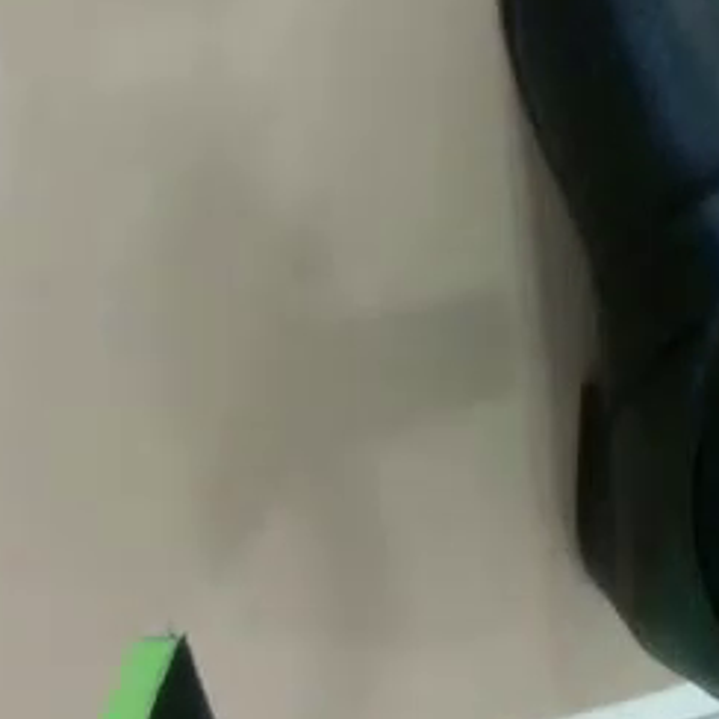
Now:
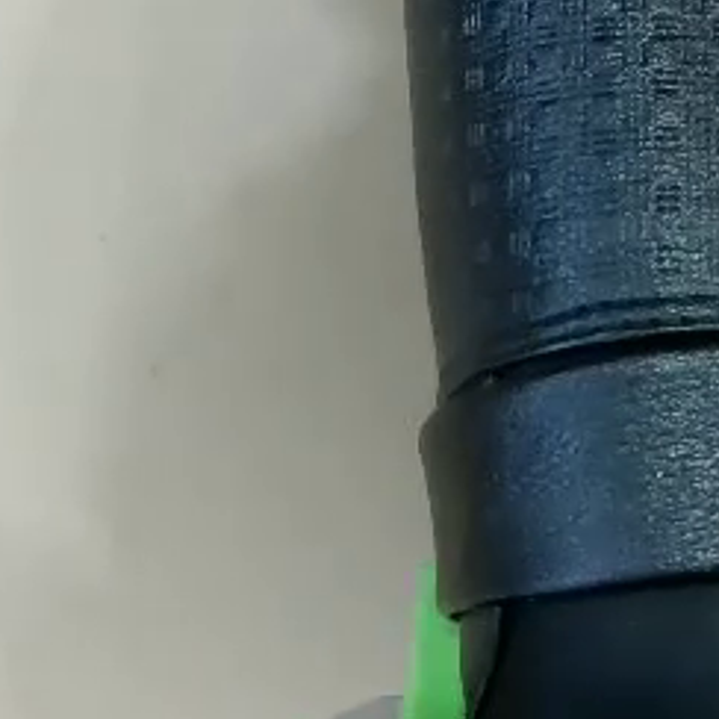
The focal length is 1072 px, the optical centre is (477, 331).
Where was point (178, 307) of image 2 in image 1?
[305, 223]
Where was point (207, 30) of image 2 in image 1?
[347, 36]
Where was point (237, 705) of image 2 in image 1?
[302, 549]
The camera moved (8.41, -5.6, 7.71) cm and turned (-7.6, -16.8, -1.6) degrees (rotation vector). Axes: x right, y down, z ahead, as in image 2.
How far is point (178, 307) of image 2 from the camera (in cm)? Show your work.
In image 1: (305, 223)
Lens distortion: too large to triangulate
Depth by eye ≈ 17.3 cm
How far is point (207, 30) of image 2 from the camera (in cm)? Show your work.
In image 1: (347, 36)
Lens distortion: too large to triangulate
Depth by eye ≈ 15.7 cm
